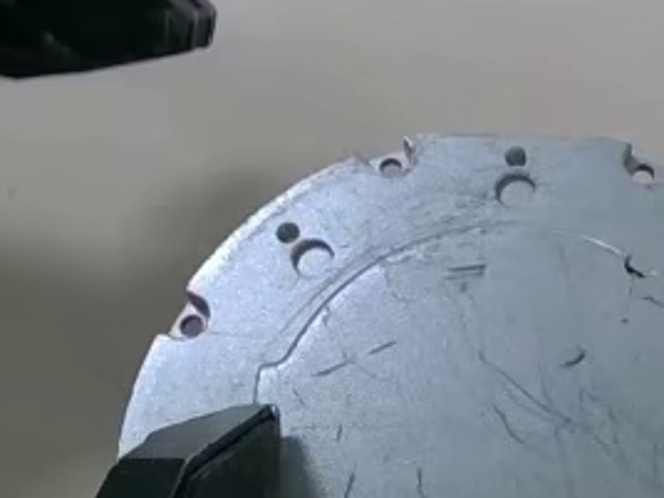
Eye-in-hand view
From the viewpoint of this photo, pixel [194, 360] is 10.9 centimetres away.
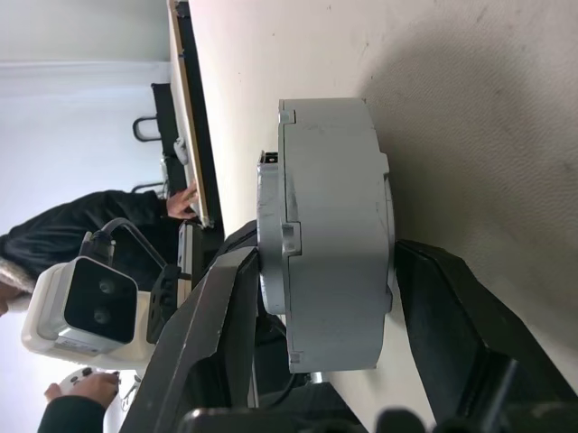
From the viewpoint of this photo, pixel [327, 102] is 11.2 centimetres away.
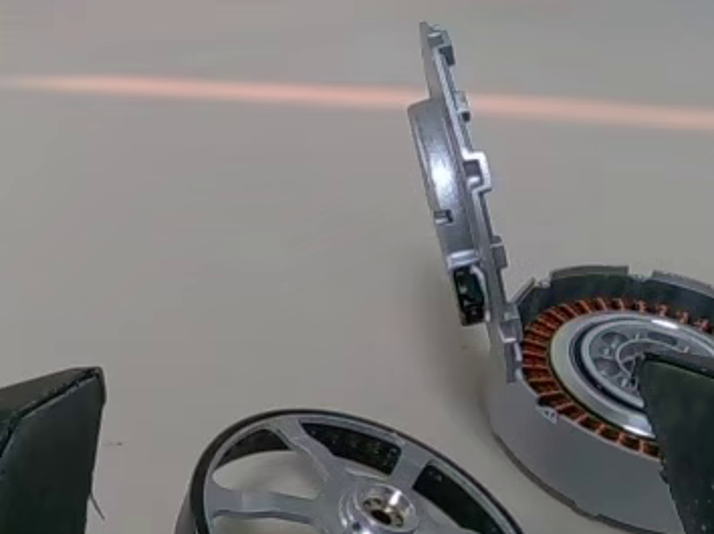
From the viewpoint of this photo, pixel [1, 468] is 6.9 centimetres away.
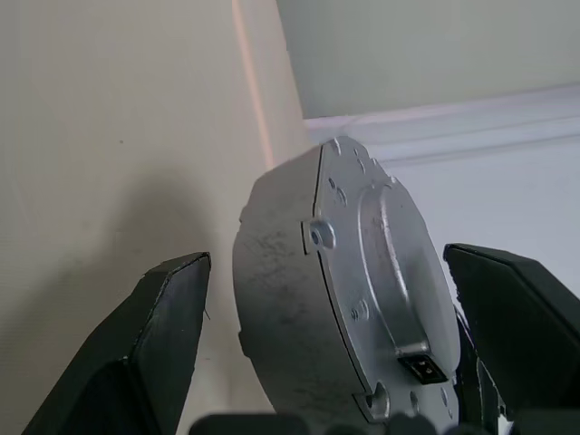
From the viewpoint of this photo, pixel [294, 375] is 7.9 centimetres away.
